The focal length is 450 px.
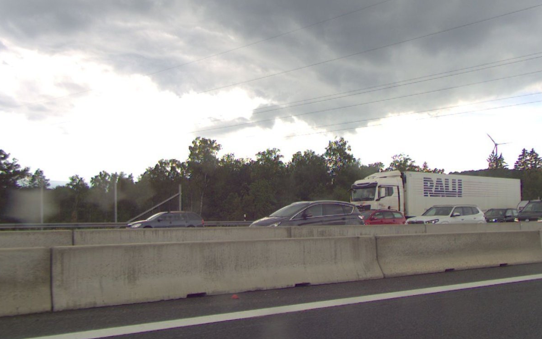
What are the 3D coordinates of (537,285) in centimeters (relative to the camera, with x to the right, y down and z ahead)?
(474, 199, 812)

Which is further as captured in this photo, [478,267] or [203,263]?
[478,267]

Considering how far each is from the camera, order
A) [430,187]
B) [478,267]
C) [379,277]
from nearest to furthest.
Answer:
1. [379,277]
2. [478,267]
3. [430,187]

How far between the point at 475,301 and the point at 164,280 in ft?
15.2

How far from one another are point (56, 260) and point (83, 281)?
0.46 meters

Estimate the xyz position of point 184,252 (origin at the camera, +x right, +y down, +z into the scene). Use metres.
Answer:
(-1.33, 1.23, 6.77)

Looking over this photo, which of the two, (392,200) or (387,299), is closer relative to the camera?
(387,299)

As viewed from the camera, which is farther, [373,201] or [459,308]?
[373,201]

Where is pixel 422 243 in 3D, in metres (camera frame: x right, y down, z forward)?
(3.29, 1.55, 9.82)

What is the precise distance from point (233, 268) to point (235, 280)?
0.19 meters

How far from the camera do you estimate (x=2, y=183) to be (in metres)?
58.0

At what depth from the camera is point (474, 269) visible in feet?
32.6

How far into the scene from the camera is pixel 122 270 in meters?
6.23

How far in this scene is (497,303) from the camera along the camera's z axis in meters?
6.64

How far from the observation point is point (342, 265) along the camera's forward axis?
331 inches

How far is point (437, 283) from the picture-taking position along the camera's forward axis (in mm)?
8039

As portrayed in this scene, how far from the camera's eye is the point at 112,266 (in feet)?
20.2

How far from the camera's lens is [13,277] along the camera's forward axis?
18.0 feet

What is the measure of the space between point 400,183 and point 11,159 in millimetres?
55521

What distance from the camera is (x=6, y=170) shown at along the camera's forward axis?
190ft

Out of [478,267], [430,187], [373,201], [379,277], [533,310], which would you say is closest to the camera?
[533,310]

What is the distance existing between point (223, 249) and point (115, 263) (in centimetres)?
173

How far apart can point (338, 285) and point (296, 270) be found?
0.77 metres
